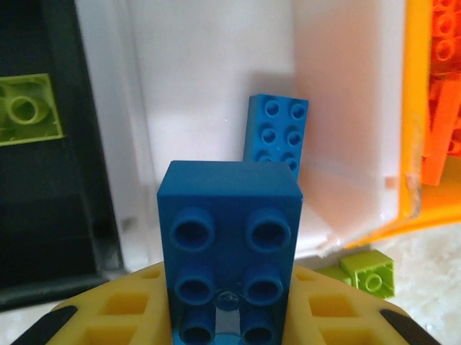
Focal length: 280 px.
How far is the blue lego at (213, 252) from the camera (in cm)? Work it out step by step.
True size ≈ 3.2 cm
Opposite edges: (164, 252), (294, 253)
Size in the image = sqrt((294 - 164)^2 + (253 - 252)^2) = 130 px
Distance = focal length * true size / size in the image = 280 * 3.2 / 130 = 6.9 cm
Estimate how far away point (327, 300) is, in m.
0.071
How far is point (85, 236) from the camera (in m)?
0.179
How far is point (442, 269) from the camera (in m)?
0.248
